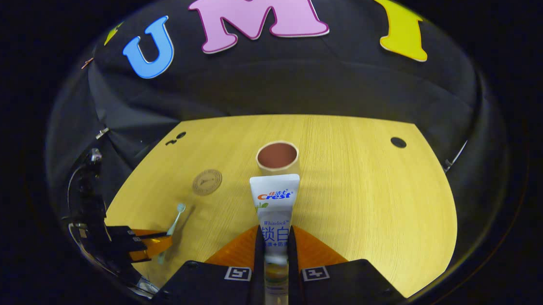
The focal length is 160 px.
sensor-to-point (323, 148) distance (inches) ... 16
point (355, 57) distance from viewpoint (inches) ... 12
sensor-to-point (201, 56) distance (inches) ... 15
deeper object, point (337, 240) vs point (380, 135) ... point (380, 135)
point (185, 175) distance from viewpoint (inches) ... 17
